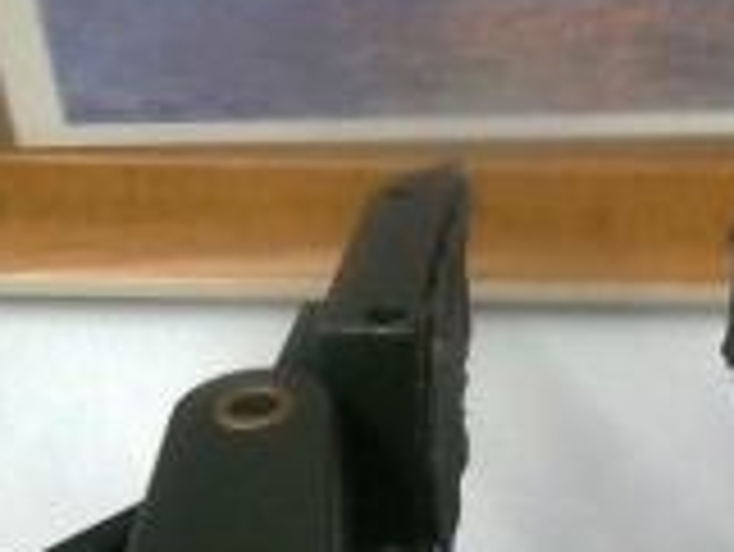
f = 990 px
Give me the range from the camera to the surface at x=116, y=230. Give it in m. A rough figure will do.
Close to 0.21 metres.
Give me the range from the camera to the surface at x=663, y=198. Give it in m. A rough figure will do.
Close to 0.19 metres.
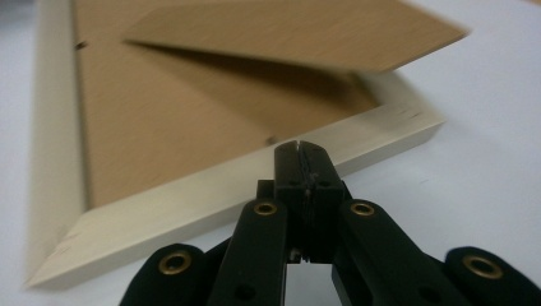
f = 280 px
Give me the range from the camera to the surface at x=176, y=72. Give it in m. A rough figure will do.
Close to 0.18 metres.
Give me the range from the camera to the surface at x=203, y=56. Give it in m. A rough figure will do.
Close to 0.19 metres.
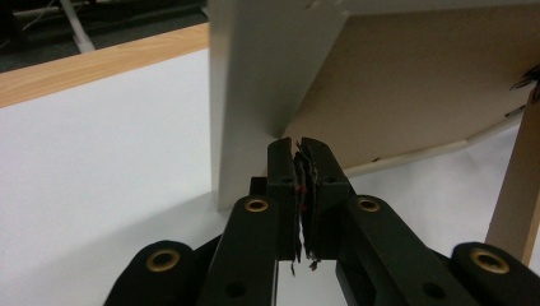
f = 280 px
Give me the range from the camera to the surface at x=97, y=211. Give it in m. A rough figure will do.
Close to 0.20 metres.
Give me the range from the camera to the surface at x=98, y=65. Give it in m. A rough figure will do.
Close to 0.35 metres.
